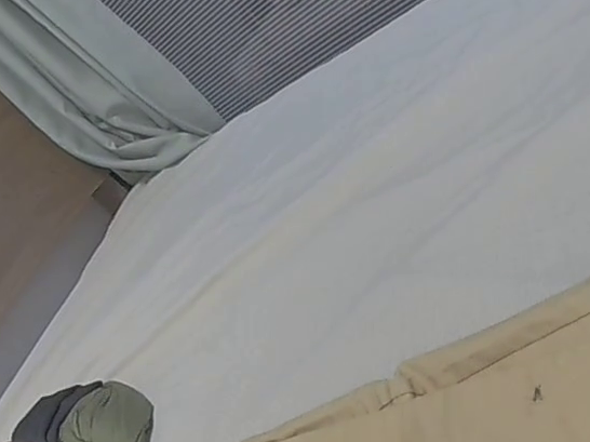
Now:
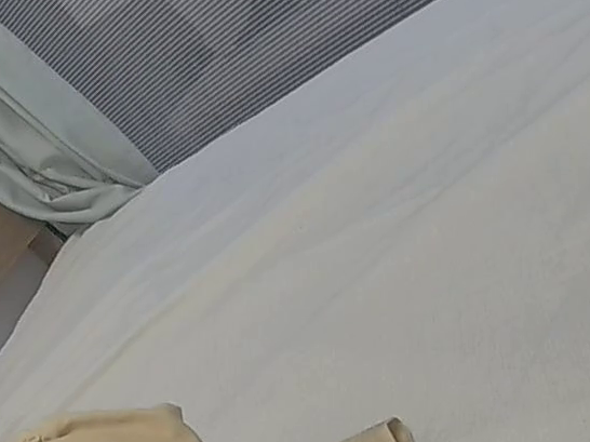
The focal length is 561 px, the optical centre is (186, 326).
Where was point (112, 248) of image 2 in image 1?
[179, 196]
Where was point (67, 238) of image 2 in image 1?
[132, 186]
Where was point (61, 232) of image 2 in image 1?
[125, 181]
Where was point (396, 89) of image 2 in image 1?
[474, 35]
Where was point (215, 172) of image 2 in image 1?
[286, 118]
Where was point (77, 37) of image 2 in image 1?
out of view
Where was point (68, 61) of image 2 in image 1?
[131, 8]
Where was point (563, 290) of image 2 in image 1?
out of view
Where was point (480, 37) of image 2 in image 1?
out of view
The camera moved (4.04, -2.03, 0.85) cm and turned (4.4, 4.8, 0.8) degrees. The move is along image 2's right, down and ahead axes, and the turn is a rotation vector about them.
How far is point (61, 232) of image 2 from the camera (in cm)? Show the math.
Same point in image 1: (125, 181)
Lens distortion: small
Without the rotation = (125, 181) rotated by (-4.4, -4.8, -0.8) degrees = (77, 226)
Shift in x = 77 - 61 = 16 px
Pixels from centre = 77 - 186 = -109 px
Depth = (focal length * move right - pixels from centre * move ahead) / shift = (561 * 4.04 - (-109) * 0.85) / 16 = (2266.44 - (-92.65)) / 16 = 2359.09 / 16 = 147.4 cm
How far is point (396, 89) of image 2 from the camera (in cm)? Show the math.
Same point in image 1: (474, 35)
Lens distortion: too large to triangulate
Depth ≈ 69.1 cm
